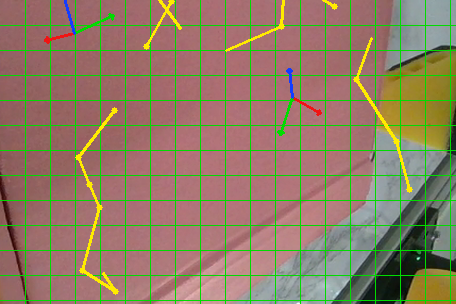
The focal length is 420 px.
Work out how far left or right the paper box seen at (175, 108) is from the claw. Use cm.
0.7 centimeters left to line up with the paper box seen at (175, 108).
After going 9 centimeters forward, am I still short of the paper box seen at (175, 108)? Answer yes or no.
No.
